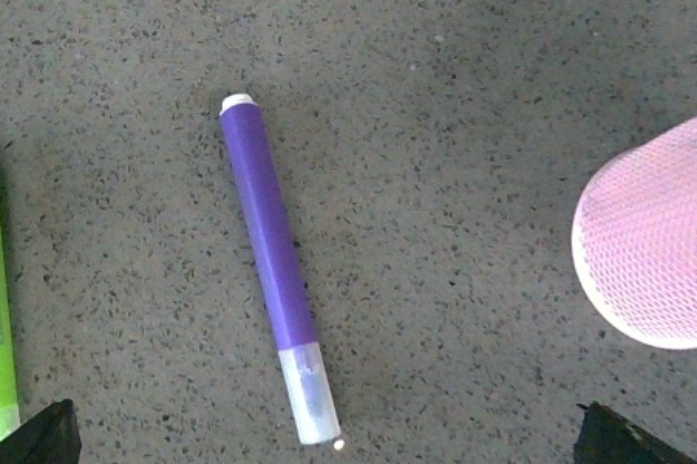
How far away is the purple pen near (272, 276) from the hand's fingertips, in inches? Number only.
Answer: 5.0
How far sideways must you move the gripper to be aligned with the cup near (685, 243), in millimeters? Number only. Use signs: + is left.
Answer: -115
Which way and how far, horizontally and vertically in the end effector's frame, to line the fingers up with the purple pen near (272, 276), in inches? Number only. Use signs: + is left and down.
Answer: [0.2, 1.4]
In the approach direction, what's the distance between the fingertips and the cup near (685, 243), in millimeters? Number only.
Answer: 86
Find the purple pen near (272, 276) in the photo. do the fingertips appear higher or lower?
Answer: lower
